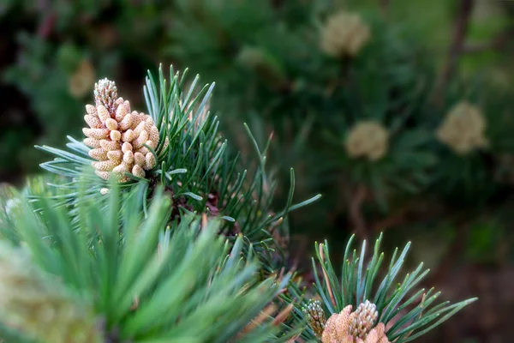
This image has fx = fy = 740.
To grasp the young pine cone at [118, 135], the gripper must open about 1.2 in.
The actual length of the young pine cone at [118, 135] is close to 1.7 in.
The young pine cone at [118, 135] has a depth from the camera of 12.6 in.
